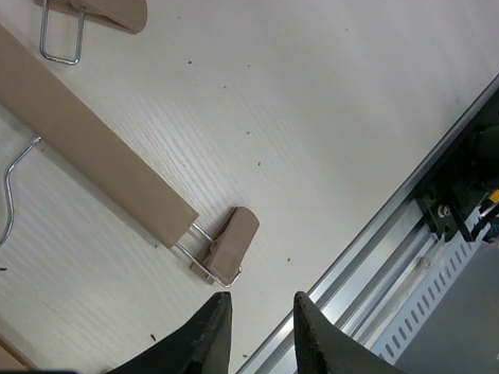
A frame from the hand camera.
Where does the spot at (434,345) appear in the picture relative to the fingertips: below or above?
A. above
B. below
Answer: B.
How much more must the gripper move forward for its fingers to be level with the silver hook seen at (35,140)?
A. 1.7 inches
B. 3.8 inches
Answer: B.
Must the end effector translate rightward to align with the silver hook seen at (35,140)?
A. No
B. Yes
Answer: A.
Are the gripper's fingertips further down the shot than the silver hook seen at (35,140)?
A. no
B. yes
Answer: B.
